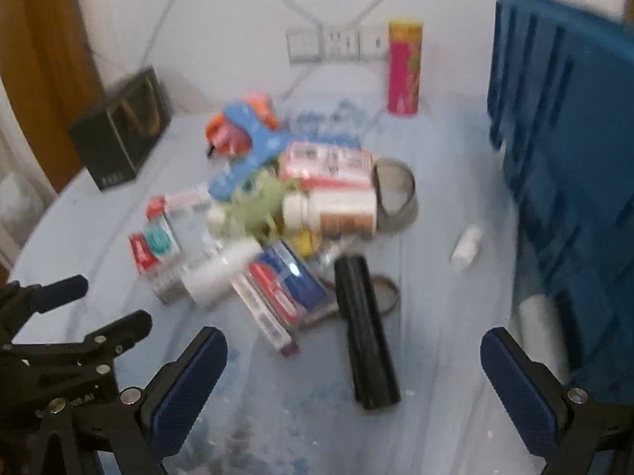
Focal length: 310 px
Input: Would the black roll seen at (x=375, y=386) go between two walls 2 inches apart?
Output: Yep
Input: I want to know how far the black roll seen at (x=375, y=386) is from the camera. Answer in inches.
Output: 9.5
